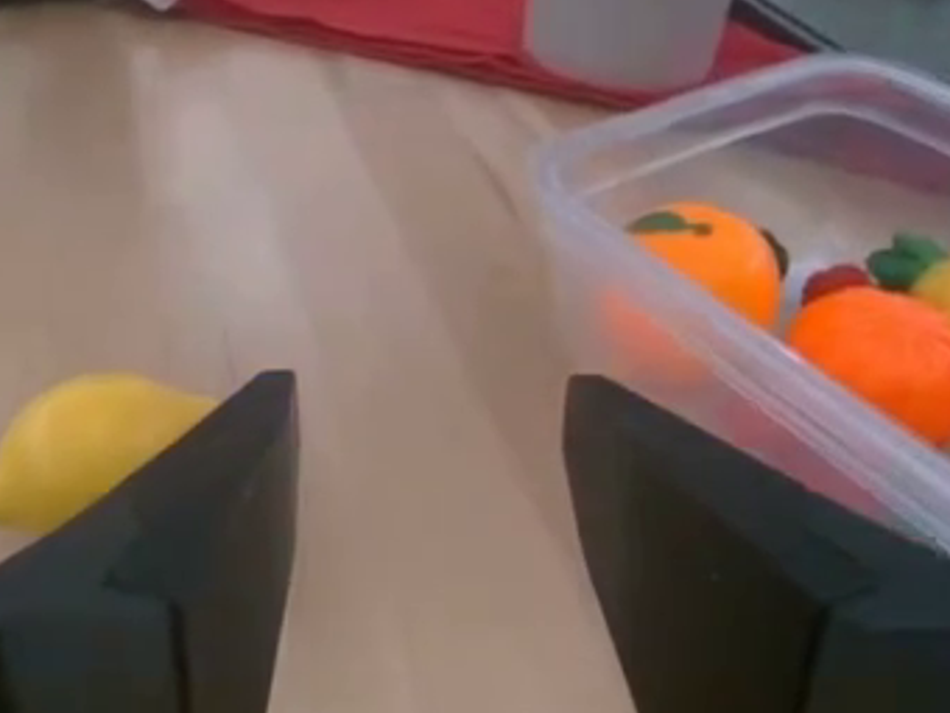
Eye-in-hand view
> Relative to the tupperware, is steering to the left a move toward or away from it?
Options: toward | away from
away from
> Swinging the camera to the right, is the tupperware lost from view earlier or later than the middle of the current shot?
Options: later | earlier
later
